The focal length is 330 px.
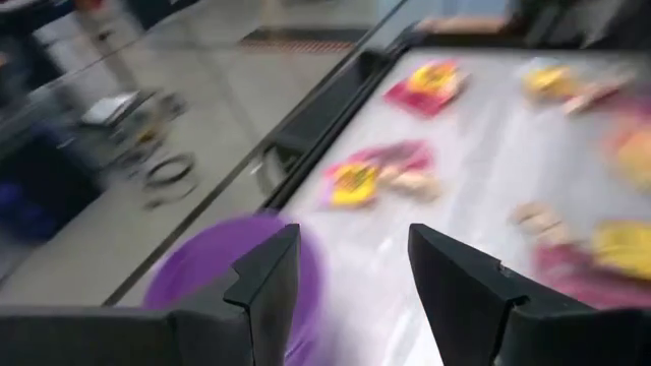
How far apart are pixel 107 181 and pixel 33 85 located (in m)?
0.91

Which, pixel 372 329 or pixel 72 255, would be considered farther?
pixel 72 255

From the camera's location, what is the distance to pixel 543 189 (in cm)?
38.3

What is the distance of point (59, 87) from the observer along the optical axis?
98.33 inches

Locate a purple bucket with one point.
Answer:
(219, 266)

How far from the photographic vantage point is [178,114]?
268.3cm

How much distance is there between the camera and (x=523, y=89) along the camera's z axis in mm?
525

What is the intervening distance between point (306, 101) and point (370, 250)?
7.055 ft

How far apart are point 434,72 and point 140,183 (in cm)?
204.0

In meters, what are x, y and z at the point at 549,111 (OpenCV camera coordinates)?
(0.323, -0.109, 0.475)

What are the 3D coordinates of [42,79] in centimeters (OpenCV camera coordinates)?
(-207.4, -77.4, 236.6)

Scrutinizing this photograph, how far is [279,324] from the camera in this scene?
7.6 cm

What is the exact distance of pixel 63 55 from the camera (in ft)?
8.42

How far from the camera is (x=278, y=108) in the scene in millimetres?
2426

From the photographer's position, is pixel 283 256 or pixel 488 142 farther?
pixel 488 142

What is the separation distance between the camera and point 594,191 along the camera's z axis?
0.37m

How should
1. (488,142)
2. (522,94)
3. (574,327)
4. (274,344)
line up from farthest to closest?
(522,94) → (488,142) → (274,344) → (574,327)

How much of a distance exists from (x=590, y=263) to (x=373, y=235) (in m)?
0.21
